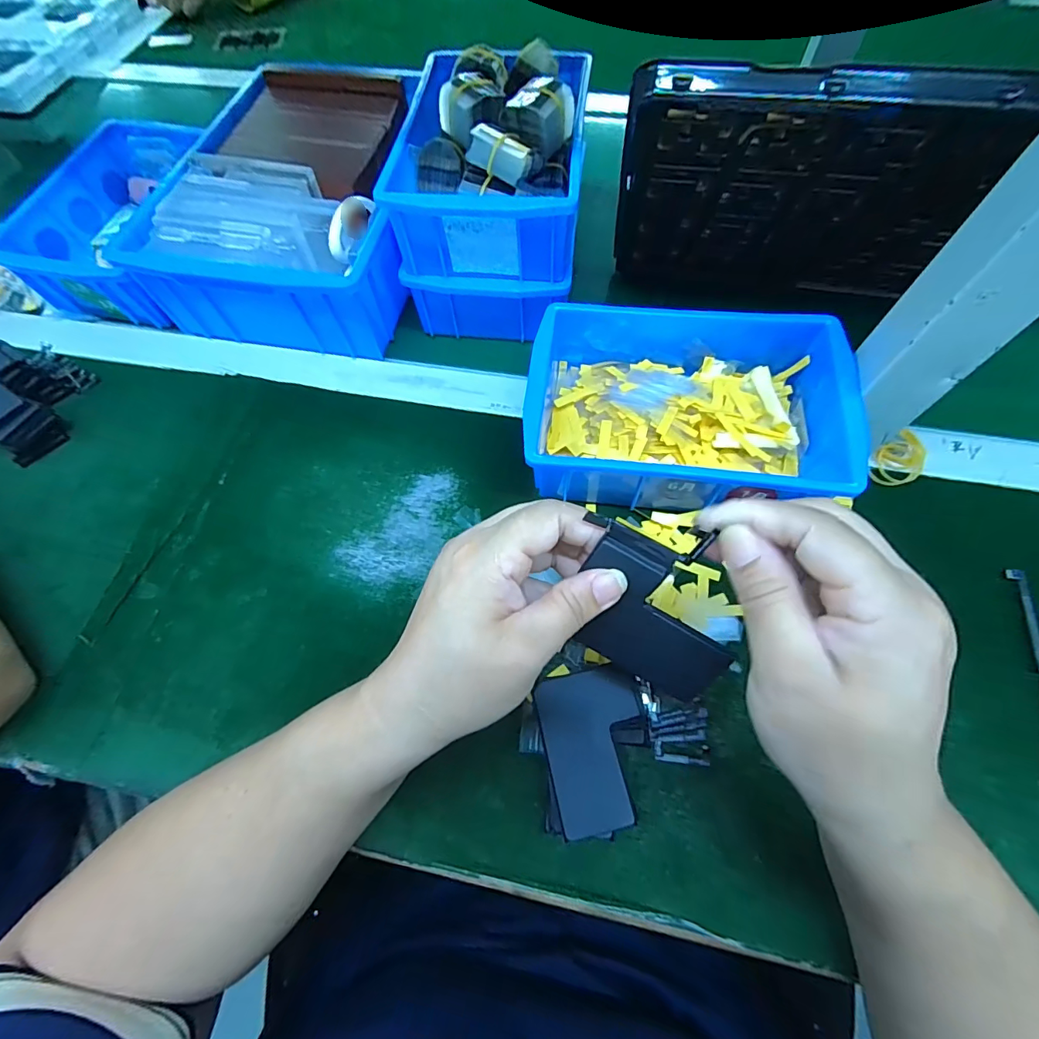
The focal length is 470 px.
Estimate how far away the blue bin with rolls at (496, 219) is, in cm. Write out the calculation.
Edge pixels: (452, 49), (452, 277)
Physical span ≈ 17.1 cm
Span in pixels = 277 − 49 = 228 px
Depth = focal length × physical span / span in pixels = 470 × 17.1 / 228 = 35.3 cm
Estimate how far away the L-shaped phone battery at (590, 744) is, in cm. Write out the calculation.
Edge pixels: (578, 671), (610, 837)
Physical span ≈ 8.9 cm
Span in pixels = √((610 − 578)² + (837 − 671)²) = 169 px
Depth = focal length × physical span / span in pixels = 470 × 8.9 / 169 = 24.8 cm
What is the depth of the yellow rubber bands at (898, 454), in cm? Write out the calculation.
Edge pixels: (900, 430), (900, 486)
Physical span ≈ 4.0 cm
Span in pixels = 486 − 430 = 56 px
Depth = focal length × physical span / span in pixels = 470 × 4.0 / 56 = 33.6 cm
